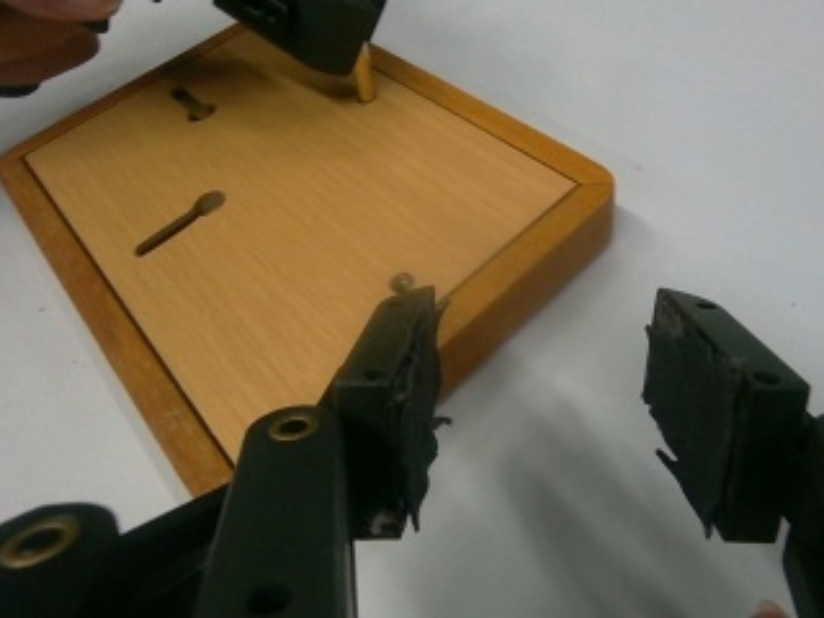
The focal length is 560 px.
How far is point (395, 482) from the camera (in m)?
0.07
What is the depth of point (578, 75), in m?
0.20
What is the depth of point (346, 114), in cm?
17.2
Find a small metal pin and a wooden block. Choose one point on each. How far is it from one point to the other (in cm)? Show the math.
Small metal pin: pixel (209, 199), depth ≈ 15.8 cm
Wooden block: pixel (408, 184), depth ≈ 15.0 cm
Gap across the image ≈ 5.7 cm
Depth gap = 15.8 − 15.0 = 0.8 cm
Total distance = √(gap across the image² + depth gap²) = √(5.7² + 0.8²) = 5.8 cm
